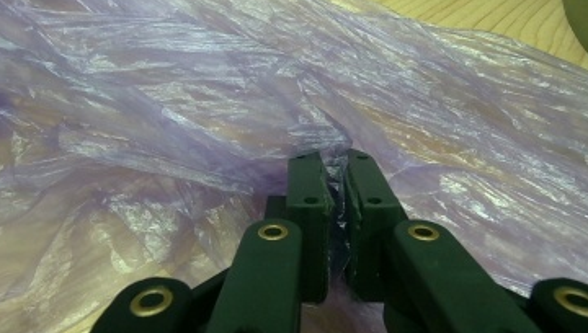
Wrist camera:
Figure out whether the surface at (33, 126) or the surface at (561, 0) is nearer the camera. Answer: the surface at (33, 126)
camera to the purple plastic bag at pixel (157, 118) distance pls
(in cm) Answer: 11.0 cm
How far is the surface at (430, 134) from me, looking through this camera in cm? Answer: 11.4 cm
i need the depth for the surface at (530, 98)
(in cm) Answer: 12.7 cm
